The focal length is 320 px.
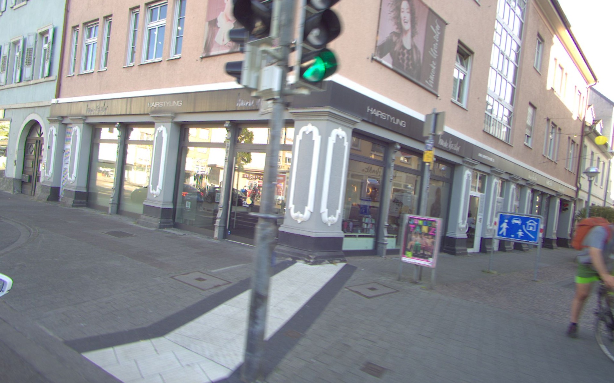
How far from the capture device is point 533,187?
16070 millimetres

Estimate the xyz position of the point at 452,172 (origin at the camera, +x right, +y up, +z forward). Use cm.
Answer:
(499, 93, 1091)

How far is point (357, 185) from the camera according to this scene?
1191cm

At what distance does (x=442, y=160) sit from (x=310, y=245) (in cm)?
617

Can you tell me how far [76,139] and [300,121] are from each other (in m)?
9.51

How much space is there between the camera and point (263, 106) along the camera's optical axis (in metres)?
2.92

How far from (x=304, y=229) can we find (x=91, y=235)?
494 centimetres

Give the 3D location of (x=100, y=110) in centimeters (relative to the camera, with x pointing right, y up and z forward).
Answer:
(-713, 297, 1082)

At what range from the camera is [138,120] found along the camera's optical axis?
32.6 feet

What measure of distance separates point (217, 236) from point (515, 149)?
13025 millimetres

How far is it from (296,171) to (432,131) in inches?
112

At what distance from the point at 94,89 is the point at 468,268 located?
13440 millimetres

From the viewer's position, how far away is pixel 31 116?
45.4 ft

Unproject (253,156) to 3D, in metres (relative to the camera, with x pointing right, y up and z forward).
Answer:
(-2.13, 1.63, 12.30)

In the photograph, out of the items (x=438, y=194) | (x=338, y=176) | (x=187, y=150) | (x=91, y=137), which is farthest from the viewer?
(x=91, y=137)

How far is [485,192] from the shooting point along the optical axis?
489 inches

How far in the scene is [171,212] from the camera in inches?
367

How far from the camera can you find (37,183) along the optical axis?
13110 mm

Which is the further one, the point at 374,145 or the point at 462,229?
the point at 462,229

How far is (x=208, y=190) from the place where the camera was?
34.5ft

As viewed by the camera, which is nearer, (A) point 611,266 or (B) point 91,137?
(A) point 611,266

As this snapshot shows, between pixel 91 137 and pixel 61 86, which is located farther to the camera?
pixel 61 86

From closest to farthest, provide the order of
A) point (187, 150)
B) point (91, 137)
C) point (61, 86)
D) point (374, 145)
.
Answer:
point (374, 145)
point (187, 150)
point (91, 137)
point (61, 86)
